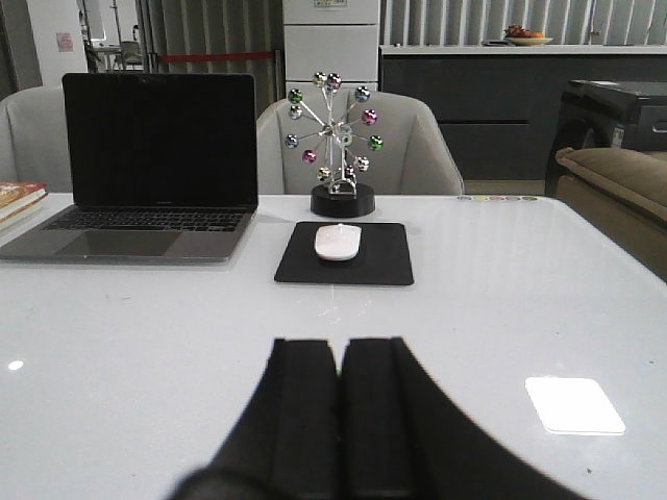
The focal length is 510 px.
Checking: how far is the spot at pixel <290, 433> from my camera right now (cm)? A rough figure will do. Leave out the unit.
8
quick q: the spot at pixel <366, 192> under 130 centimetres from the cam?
yep
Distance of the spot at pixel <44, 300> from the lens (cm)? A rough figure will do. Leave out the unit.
55
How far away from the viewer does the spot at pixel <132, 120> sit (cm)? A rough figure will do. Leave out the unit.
80
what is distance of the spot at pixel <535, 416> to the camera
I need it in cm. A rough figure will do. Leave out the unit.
38
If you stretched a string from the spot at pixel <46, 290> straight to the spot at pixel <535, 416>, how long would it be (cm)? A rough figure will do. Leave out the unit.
51
